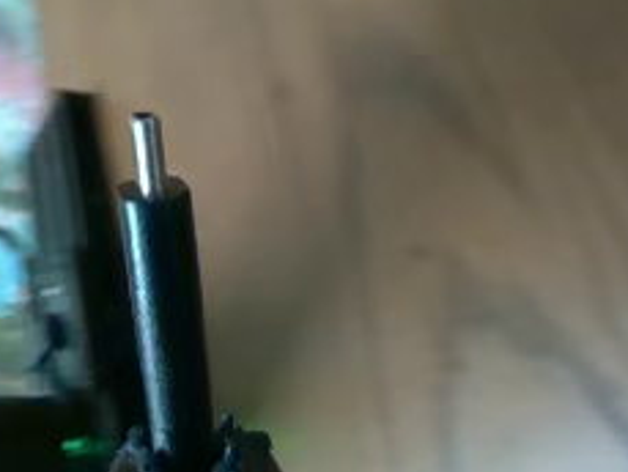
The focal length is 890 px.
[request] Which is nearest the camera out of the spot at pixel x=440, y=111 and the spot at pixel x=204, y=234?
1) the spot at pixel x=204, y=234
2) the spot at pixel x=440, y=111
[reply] 2
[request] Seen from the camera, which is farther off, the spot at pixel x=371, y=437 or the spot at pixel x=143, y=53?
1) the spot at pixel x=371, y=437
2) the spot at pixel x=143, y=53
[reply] 2
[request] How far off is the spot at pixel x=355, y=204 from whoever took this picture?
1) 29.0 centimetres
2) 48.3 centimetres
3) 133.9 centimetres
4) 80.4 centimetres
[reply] 1
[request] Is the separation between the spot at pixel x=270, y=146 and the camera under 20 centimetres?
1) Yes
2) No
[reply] 2
